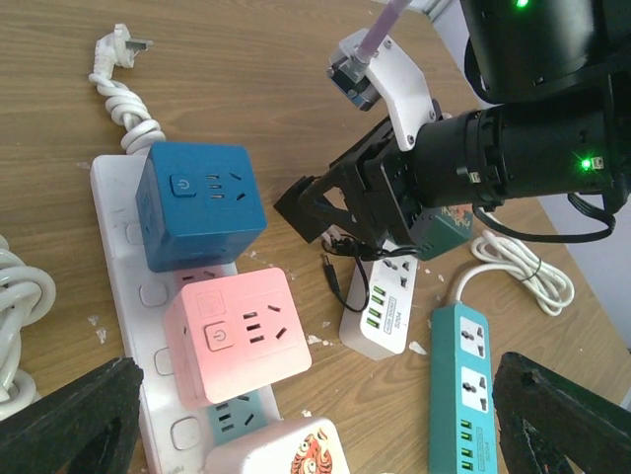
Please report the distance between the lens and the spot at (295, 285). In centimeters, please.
Approximately 33.0 cm.
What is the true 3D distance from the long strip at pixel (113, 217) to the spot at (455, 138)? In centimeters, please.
My estimate is 21.6 cm.
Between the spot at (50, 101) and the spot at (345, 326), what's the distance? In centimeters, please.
~28.7 cm
